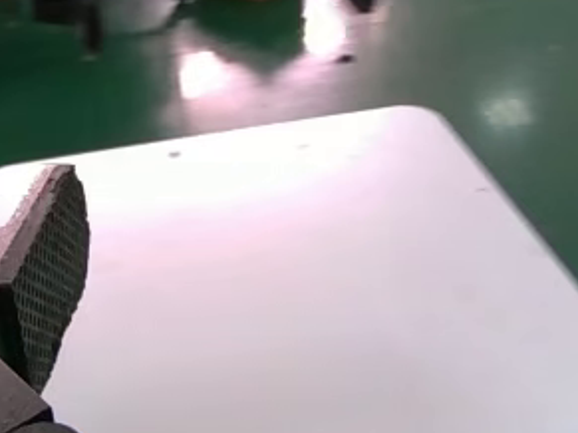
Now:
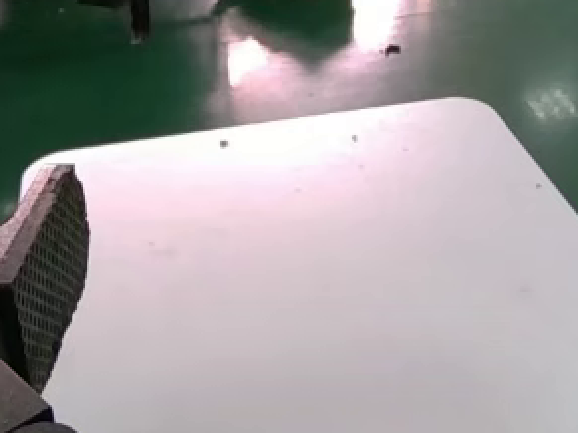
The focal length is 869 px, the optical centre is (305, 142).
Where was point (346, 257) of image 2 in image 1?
[300, 264]
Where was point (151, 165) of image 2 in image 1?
[104, 178]
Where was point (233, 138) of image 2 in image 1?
[184, 148]
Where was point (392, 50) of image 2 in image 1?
[345, 60]
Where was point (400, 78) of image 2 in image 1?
[352, 87]
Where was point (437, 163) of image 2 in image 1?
[389, 170]
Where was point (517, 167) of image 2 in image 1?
[467, 173]
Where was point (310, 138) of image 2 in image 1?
[263, 147]
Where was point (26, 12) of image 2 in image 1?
out of view
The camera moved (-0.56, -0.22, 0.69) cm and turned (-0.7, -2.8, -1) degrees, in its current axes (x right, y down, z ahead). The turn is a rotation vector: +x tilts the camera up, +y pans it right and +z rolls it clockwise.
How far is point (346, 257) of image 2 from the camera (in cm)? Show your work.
In image 1: (300, 264)
Lens distortion: small
Corrected for the turn = (300, 264) rotated by (0.7, 2.8, 1) degrees = (340, 254)
Shift in x = 340 − 346 = -6 px, too small to triangulate
Estimated depth ≈ 87.6 cm
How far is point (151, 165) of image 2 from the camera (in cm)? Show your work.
In image 1: (104, 178)
Lens distortion: small
Corrected for the turn = (104, 178) rotated by (0.7, 2.8, 1) degrees = (148, 164)
Shift in x = 148 − 151 = -3 px, too small to triangulate
Estimated depth ≈ 102.1 cm
